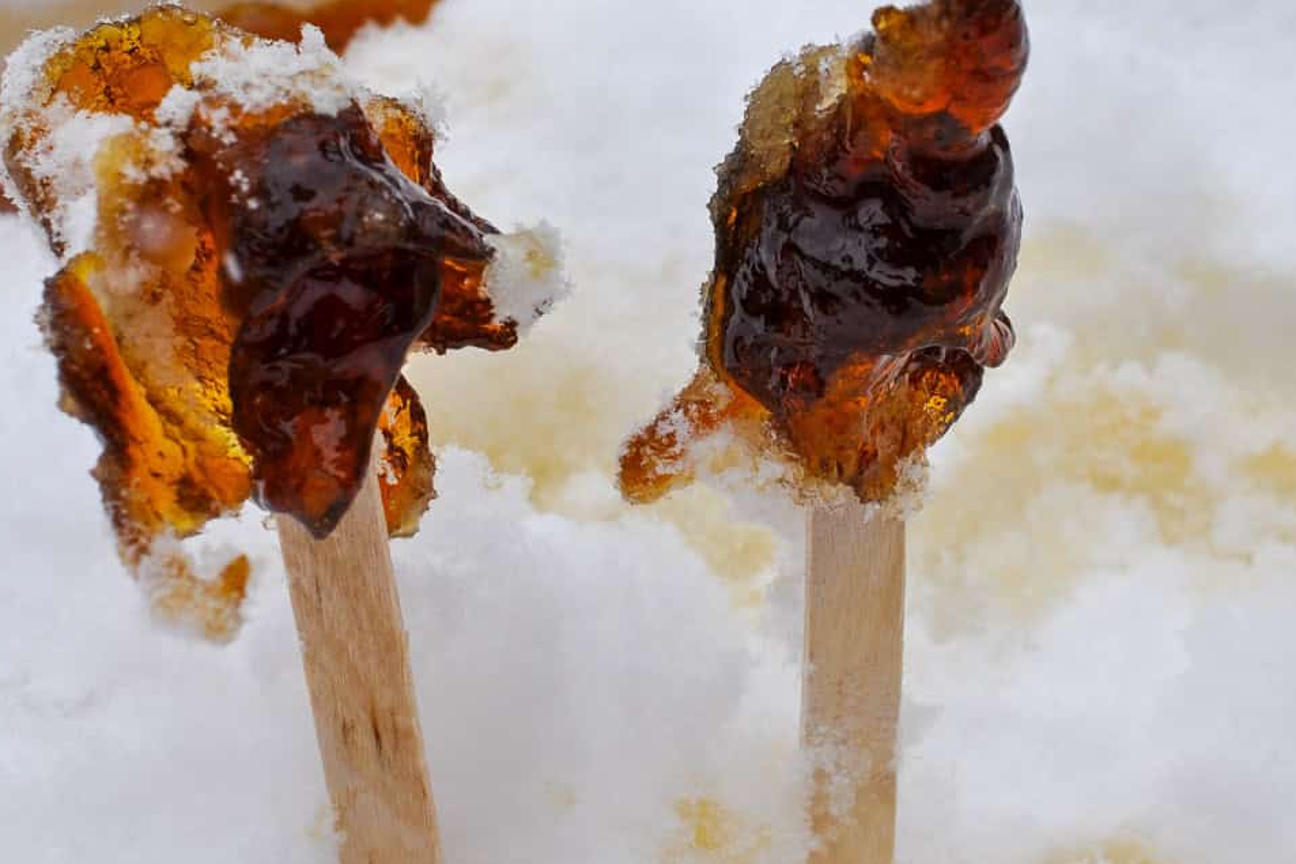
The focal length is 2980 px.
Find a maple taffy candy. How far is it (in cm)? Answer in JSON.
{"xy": [244, 278], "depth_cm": 24.9}
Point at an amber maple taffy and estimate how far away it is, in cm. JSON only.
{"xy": [856, 357], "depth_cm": 26.7}
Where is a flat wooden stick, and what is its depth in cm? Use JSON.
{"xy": [369, 719], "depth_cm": 28.5}
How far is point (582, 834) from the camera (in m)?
0.323
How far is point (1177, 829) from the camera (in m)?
0.340
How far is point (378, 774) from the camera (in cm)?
29.1
